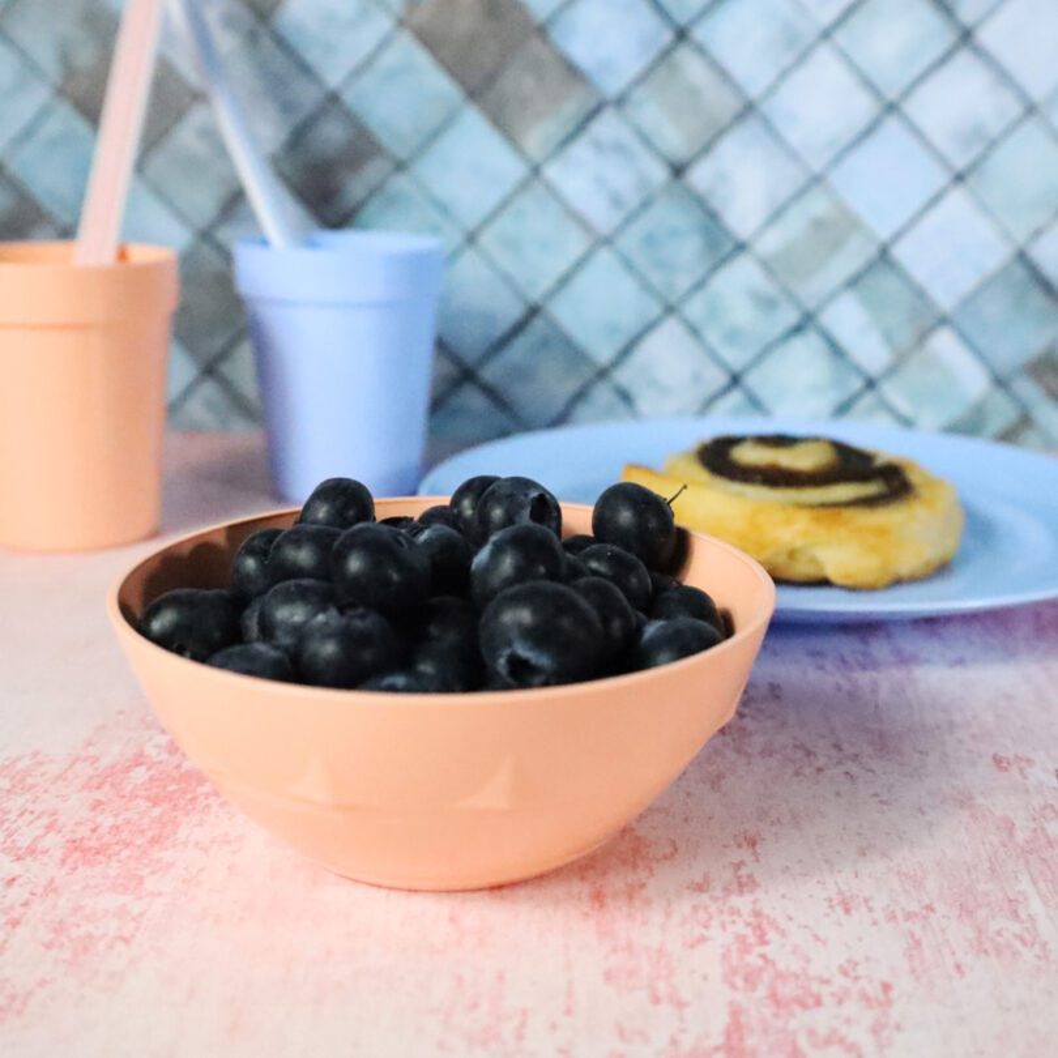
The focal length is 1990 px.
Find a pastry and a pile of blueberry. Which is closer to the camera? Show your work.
Pastry: at (814, 508), depth ≈ 45.2 cm
Pile of blueberry: at (448, 592), depth ≈ 34.1 cm
Depths: 34.1 < 45.2
Answer: pile of blueberry
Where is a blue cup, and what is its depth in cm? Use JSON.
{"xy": [342, 354], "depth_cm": 52.1}
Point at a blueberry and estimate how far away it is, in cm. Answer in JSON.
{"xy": [541, 636], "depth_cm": 30.6}
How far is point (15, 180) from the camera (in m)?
0.597
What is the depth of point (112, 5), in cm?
58.0
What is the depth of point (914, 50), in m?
0.571
